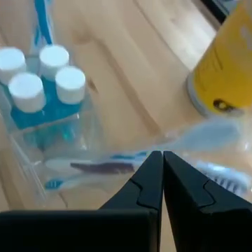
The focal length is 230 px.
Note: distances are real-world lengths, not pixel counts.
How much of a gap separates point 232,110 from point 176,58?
12.3cm

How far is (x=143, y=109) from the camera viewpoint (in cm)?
29.6

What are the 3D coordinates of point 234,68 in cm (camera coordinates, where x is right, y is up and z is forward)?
(11.6, 6.1, 23.2)

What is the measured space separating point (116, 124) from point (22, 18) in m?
0.198

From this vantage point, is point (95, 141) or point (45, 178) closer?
point (45, 178)

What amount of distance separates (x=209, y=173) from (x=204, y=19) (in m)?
0.286

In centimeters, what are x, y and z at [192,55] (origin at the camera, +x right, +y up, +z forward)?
(10.8, 11.4, 35.7)

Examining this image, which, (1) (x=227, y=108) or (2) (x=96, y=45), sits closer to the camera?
(1) (x=227, y=108)

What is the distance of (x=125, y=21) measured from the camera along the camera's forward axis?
0.357m

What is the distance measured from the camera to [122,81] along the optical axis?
0.308 meters

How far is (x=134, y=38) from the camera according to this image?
1.134 ft

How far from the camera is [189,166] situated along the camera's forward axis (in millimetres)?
86

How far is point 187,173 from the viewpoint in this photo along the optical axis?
7.8cm

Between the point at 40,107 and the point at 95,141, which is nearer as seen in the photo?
the point at 40,107

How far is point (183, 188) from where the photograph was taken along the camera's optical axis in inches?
2.83

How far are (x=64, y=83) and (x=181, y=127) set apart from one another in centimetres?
17.3

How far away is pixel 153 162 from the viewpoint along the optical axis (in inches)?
3.51
